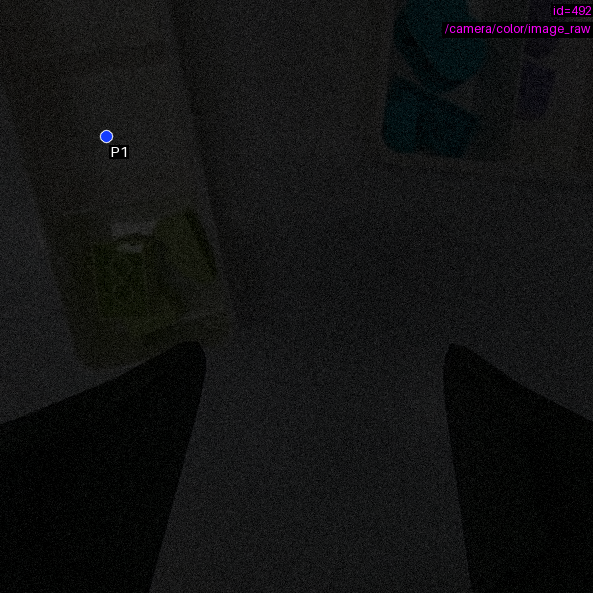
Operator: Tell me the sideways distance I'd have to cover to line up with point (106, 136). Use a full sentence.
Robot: Measured sideways from the fingers, the position of point (106, 136) is 145 mm to the left.
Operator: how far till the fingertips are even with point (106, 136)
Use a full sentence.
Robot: The axial distance from the jaws to point (106, 136) is 200 mm.
